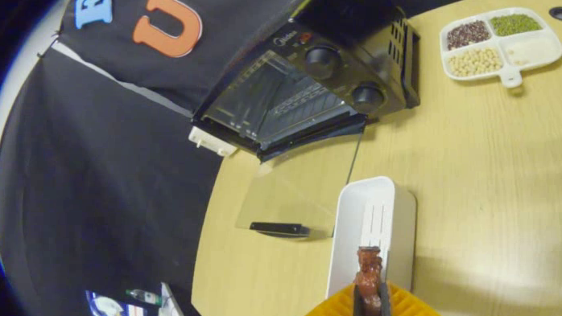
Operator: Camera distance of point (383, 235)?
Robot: Depth: 9.1 inches.
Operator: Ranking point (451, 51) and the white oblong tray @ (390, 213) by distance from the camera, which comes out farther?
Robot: Point (451, 51) is more distant.
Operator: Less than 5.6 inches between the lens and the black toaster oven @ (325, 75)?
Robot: no
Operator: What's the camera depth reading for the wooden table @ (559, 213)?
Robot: Depth: 4.2 inches.
